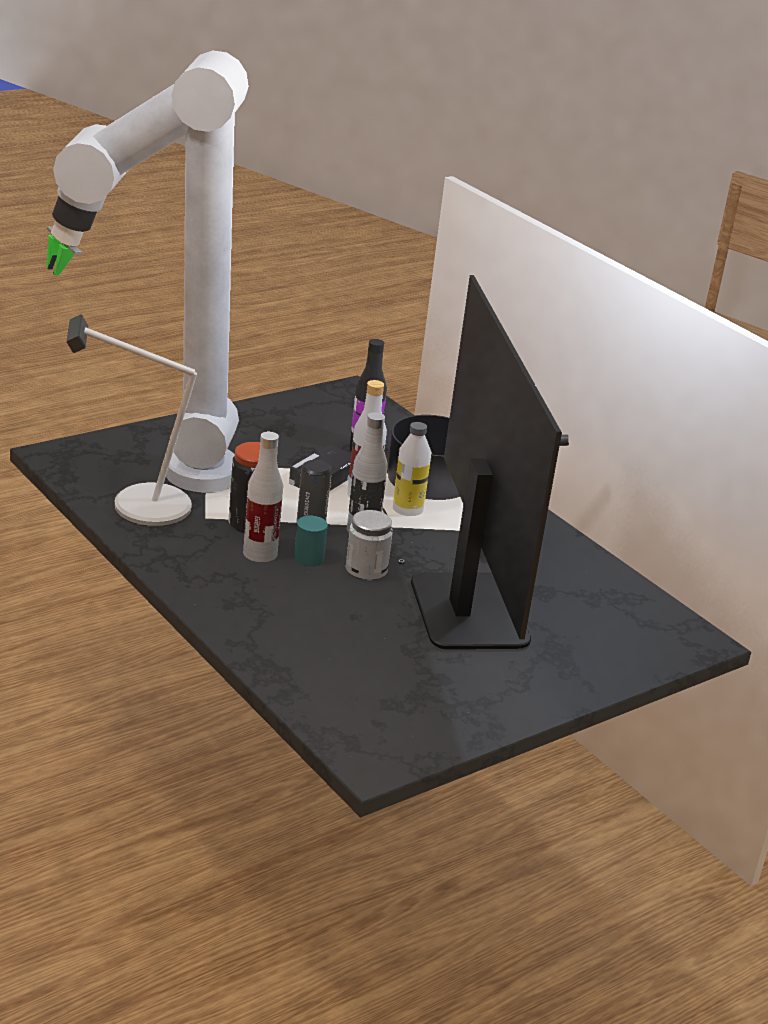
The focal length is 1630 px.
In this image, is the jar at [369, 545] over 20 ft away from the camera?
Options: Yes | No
No
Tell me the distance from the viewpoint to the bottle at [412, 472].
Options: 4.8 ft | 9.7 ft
9.7 ft
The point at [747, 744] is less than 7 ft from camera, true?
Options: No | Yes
No
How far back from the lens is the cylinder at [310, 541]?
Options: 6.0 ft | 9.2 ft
9.2 ft
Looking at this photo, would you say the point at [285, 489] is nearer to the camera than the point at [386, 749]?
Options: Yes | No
No
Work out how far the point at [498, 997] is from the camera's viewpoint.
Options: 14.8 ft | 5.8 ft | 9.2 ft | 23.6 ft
9.2 ft
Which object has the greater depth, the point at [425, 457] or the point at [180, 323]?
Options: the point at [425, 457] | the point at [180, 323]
the point at [180, 323]
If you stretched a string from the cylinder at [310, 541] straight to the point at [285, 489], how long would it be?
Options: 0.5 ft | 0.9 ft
0.9 ft
